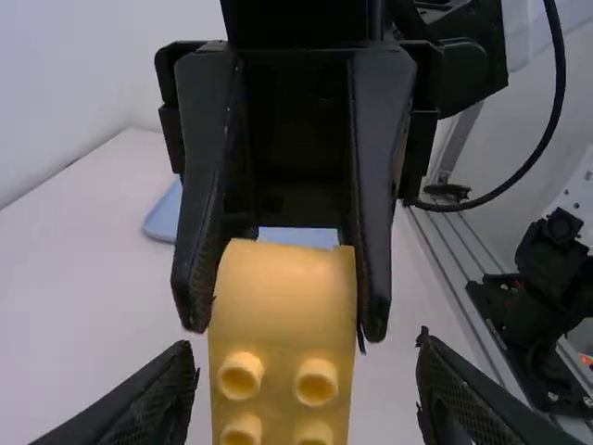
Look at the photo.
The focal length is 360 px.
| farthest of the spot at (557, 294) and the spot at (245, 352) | the spot at (557, 294) |
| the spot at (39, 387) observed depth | 315 mm |
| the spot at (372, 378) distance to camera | 405 mm |
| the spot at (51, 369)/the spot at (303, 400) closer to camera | the spot at (303, 400) |
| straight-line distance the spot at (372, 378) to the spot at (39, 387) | 324 mm |
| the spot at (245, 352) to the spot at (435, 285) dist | 577 mm |
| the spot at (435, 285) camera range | 598 mm |
